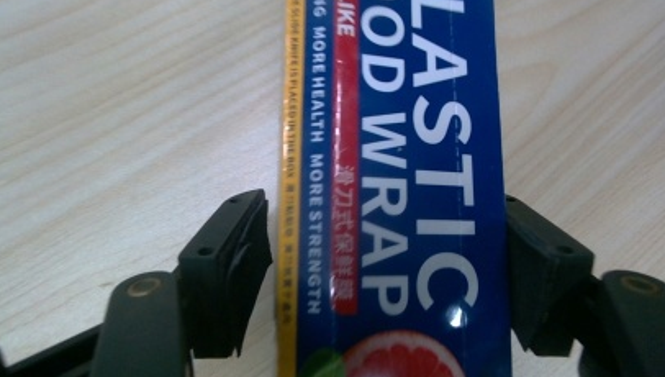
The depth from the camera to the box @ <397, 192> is 3.1 in.
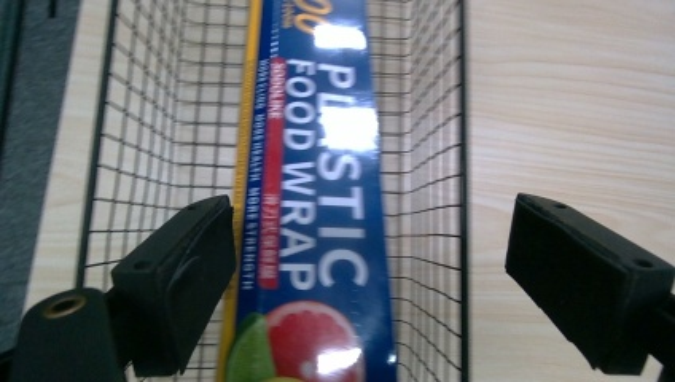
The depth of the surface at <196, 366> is 7.8 in.
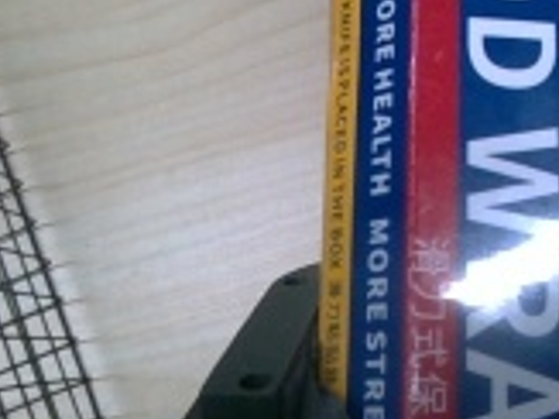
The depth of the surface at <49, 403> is 9.6 in.
